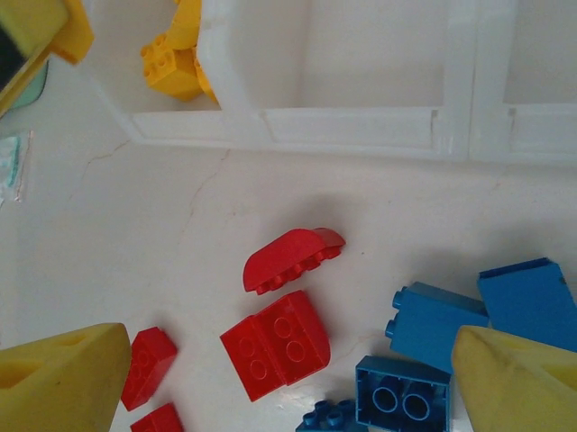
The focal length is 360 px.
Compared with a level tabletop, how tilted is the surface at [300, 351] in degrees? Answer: 4°
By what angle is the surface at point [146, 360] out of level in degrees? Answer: 5°
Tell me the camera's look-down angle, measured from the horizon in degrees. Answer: 60°
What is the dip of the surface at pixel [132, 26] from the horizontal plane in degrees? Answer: 87°
